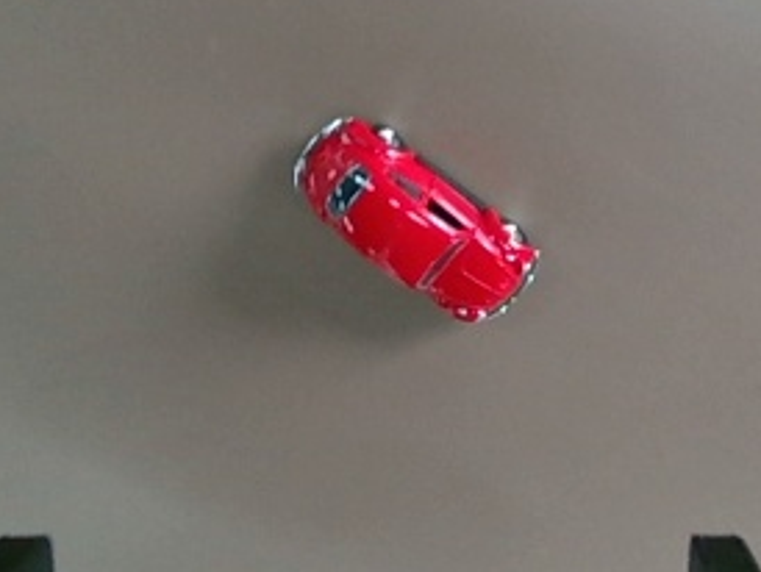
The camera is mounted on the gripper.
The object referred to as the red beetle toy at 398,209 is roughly eleven centimetres long.
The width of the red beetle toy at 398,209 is five centimetres.
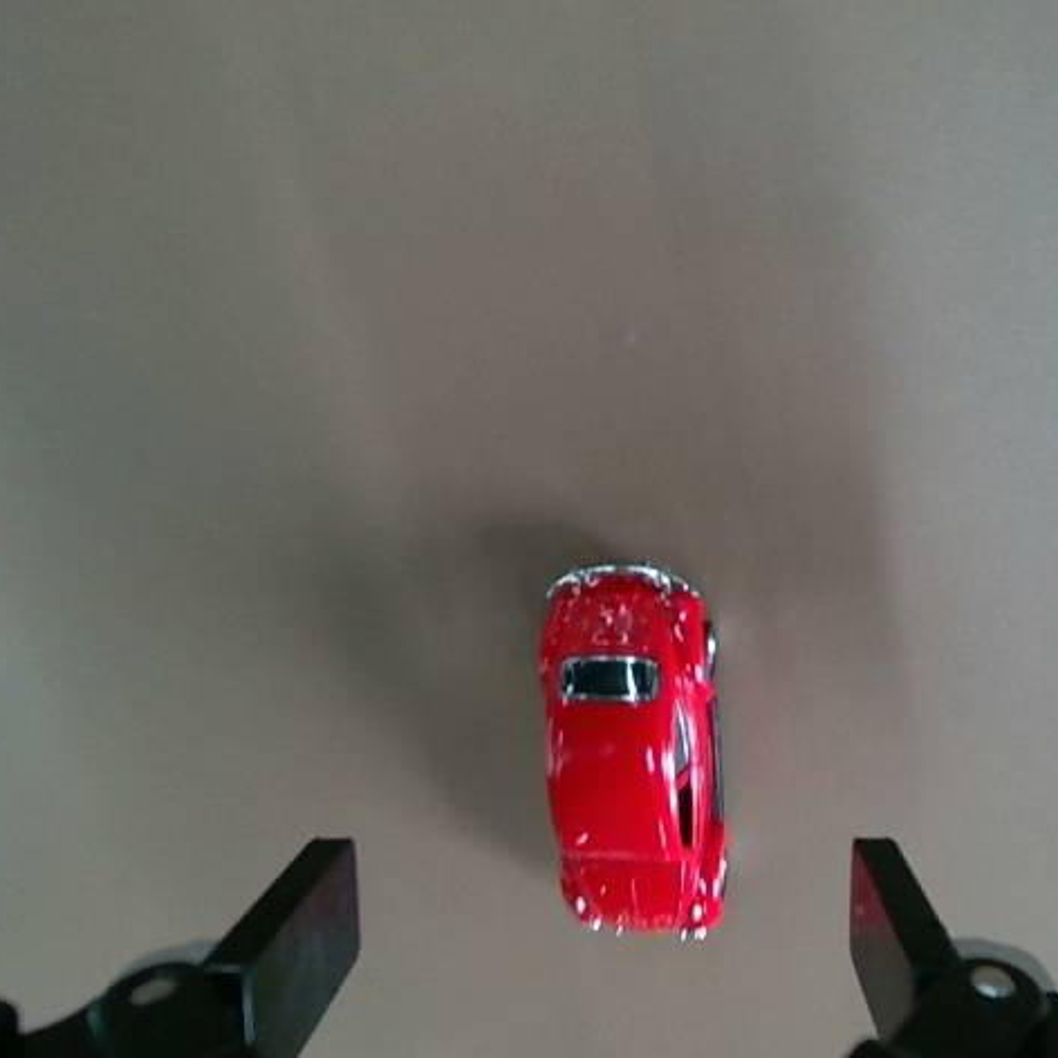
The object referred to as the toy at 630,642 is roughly ten centimetres long.
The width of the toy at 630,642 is five centimetres.
